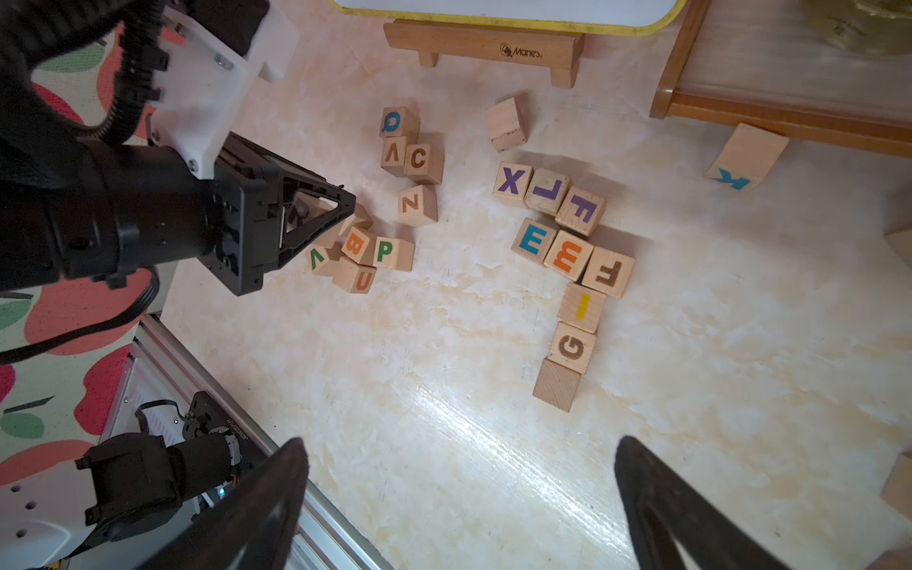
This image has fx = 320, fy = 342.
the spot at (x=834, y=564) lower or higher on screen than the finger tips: lower
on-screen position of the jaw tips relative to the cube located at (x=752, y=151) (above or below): below
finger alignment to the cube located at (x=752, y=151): right 19.8cm and up 6.3cm
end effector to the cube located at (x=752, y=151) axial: 16.7cm
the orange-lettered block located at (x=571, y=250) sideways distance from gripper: right 8.9cm
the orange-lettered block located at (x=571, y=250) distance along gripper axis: 17.2cm
